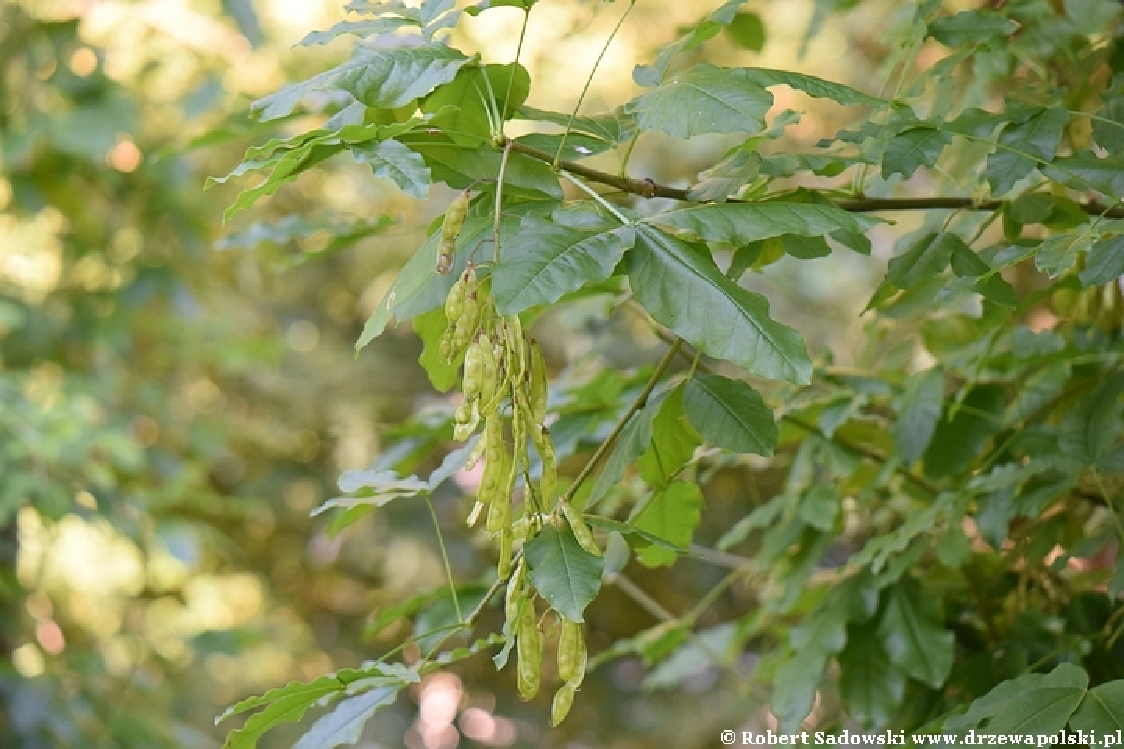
[request] How long is it, the green leaf at pixel column 762, row 220? Use millimetres.
[reply] ~84 mm.
[request] Planning a pinch grasp on the drooping pod at pixel column 451, row 233: how wide is it? Use millimetres.
[reply] ~6 mm.
[request] From the camera, how far is the yellowish seed pod at pixel column 537, row 384? Use millimetres.
[reply] ~616 mm.
[request] what length is the hanging seed pod cluster at pixel column 508, row 459
Use millimetres.
[reply] ~195 mm.
[request] Identify the larger of the drooping pod at pixel column 451, row 233 and the sunlit leaf at pixel column 712, row 308.
[reply] The sunlit leaf.
